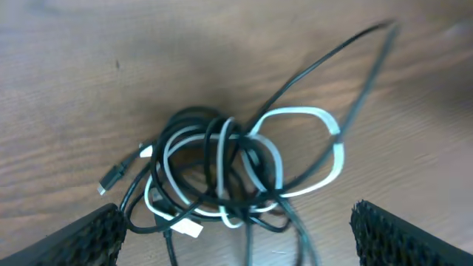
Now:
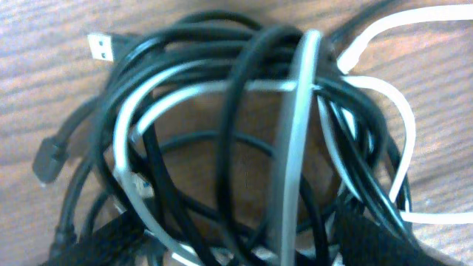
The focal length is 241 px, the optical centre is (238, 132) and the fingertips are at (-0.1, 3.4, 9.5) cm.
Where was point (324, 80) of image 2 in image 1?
[239, 135]
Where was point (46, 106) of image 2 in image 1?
[106, 153]
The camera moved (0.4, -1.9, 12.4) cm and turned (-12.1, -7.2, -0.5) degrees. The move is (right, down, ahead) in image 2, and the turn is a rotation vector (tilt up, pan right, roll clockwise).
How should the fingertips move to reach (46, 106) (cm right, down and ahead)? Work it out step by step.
In image 1: (106, 153)
Lens distortion: small
Without the rotation = (106, 153) rotated by (12.1, 7.2, 0.5) degrees = (143, 101)
Shift in x = 143 − 46 = 97 px
Pixels from centre = 143 − 238 = -95 px
Depth = (focal length × move right − pixels from centre × move ahead) / shift = (241 × 0.4 − (-95) × 12.4) / 97 = (96.4 − (-1178)) / 97 = 1274.4 / 97 = 13.1 cm
Right of the camera = (x − centre x) × depth / focal length = (46 − 238) × 13.1 / 241 = -10.4 cm
Down from the camera = (y − centre y) × depth / focal length = (106 − 132) × 13.1 / 241 = -1.4 cm
Offset = (right, down, depth) − fingertips = (-10.4, -1.4, 13.1) − (-0.1, 3.4, 9.5) = (-10.3, -4.8, 3.6) cm
Is that point where the fingertips would close? no
